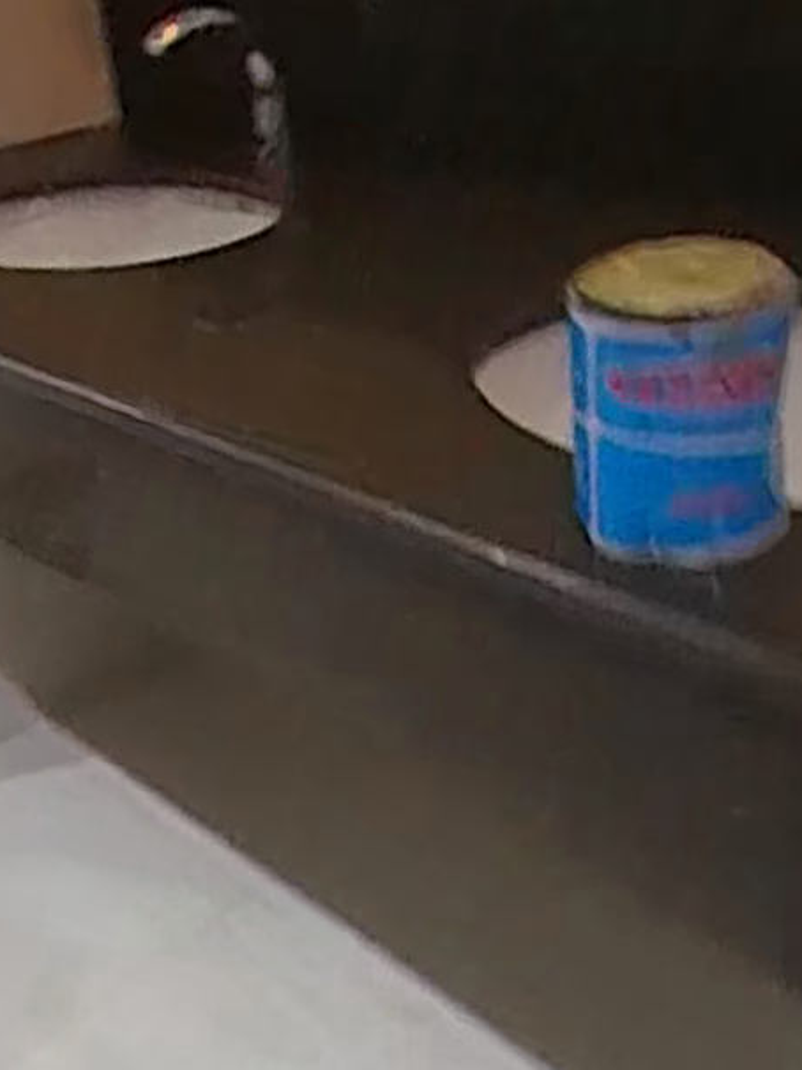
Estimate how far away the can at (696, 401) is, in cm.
67.8
